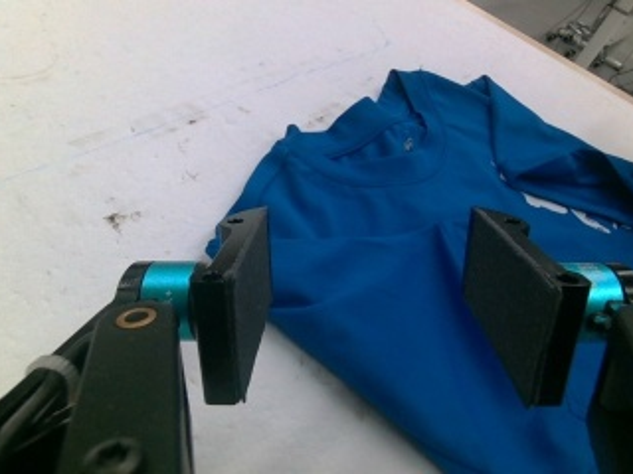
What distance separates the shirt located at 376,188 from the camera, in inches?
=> around 8.8 inches
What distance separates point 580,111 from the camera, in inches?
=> around 15.4 inches
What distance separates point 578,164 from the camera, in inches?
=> around 11.4 inches
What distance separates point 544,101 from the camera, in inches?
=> around 15.0 inches
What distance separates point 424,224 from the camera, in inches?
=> around 8.5 inches
